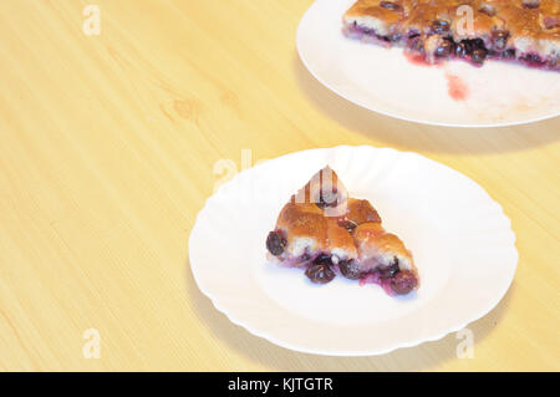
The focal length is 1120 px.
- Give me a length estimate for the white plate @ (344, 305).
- 19.2 cm.
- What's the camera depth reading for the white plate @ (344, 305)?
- 64.1 cm.
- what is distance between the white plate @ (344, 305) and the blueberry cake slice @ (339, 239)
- 4.3 cm.
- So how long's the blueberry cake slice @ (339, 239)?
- 9.0 cm.
